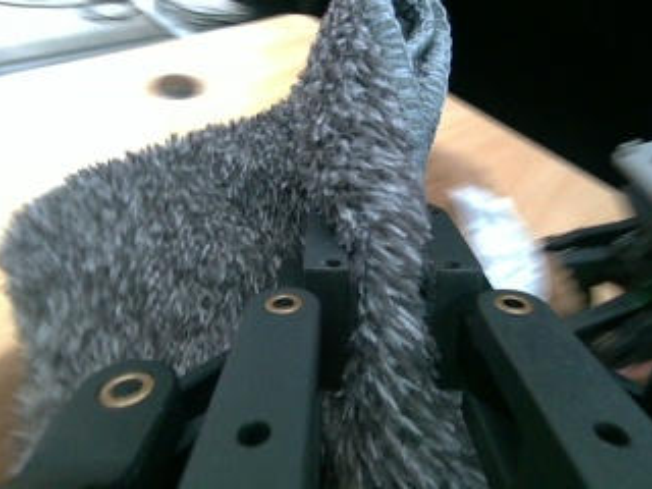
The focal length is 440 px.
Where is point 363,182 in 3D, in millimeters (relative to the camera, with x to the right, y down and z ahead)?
(8, -14, 97)

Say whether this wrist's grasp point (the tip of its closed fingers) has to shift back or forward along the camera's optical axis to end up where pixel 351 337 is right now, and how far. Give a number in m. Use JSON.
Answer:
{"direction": "back", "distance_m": 0.021}

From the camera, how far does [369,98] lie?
0.349ft

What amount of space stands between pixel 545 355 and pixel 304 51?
0.521 meters

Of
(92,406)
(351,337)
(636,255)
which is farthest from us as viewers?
(636,255)

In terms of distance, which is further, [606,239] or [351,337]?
[606,239]

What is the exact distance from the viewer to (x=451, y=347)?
8.4 centimetres

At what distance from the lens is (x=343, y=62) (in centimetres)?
11.5

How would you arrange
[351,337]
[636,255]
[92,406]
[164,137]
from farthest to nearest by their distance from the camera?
[164,137] > [636,255] > [351,337] > [92,406]

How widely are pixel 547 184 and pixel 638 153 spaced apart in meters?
0.228

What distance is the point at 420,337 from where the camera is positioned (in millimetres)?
82

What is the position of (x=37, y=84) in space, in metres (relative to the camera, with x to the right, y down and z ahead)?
(-0.257, -0.143, 0.405)

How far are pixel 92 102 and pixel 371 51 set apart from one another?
1.209 feet

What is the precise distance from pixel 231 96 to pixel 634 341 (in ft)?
1.261

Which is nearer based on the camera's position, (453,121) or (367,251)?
(367,251)

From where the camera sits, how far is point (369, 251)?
89mm

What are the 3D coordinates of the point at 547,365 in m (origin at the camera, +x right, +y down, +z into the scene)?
(0.031, 0.017, 0.060)

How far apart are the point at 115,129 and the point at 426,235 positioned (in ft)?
1.184

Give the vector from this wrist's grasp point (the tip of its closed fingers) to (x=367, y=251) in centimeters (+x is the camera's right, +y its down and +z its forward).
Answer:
(-0.1, 0.6, -1.8)

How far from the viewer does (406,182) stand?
0.097 metres

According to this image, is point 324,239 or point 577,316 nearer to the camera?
point 324,239

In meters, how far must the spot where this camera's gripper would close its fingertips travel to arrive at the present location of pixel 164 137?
0.321

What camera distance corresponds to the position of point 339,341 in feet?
0.285

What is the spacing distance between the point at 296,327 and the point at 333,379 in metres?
0.021

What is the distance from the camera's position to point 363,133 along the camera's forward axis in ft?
0.337

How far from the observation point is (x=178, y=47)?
1.589ft

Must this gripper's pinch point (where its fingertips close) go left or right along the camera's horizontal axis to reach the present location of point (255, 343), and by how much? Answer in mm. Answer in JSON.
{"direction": "left", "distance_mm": 20}
